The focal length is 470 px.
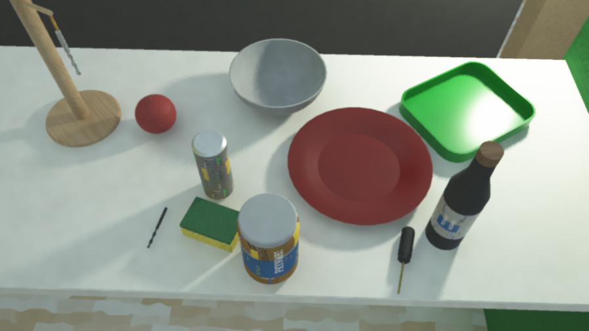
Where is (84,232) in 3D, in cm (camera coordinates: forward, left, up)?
(78.0, 34.7, -11.0)

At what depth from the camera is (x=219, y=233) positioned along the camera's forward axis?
0.741 m

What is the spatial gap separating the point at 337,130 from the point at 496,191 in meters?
0.304

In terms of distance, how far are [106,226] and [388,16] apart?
3.115ft

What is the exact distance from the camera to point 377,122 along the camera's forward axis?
903 millimetres

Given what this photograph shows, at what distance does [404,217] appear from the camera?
80.0cm

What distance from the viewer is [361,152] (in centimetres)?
87.5

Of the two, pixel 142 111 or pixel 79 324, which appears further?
pixel 79 324

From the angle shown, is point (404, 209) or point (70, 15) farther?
point (70, 15)

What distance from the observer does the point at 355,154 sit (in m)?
0.872

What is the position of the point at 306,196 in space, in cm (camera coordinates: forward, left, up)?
(80.0, -2.0, -5.2)

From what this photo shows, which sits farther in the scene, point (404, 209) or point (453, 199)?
point (404, 209)

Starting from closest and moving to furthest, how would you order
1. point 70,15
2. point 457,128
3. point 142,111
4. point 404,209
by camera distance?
point 404,209 → point 142,111 → point 457,128 → point 70,15

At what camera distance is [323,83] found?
34.94 inches

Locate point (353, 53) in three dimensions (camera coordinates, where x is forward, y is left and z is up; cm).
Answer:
(144.4, -18.0, 34.3)

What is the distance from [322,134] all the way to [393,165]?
0.469ft

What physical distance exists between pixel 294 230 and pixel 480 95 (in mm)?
547

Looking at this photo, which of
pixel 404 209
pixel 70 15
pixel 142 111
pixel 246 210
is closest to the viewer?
pixel 246 210

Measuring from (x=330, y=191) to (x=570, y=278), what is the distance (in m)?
0.402

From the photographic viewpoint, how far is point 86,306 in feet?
4.695

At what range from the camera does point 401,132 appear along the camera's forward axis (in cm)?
88.6

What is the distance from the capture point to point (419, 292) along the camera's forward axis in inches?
28.55

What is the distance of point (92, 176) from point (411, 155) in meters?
0.576
